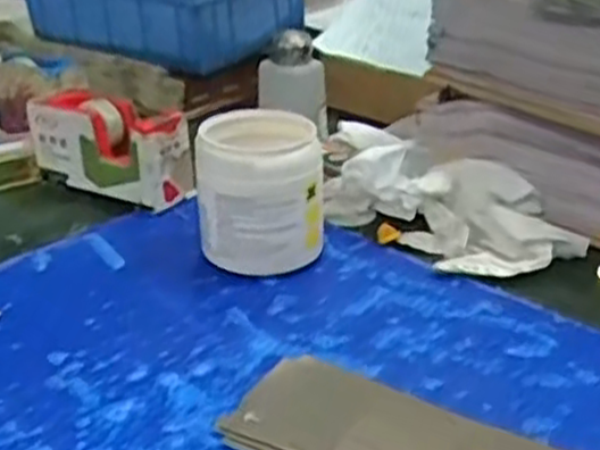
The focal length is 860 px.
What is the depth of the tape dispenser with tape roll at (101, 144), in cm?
77.6
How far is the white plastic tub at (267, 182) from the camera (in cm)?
67.0
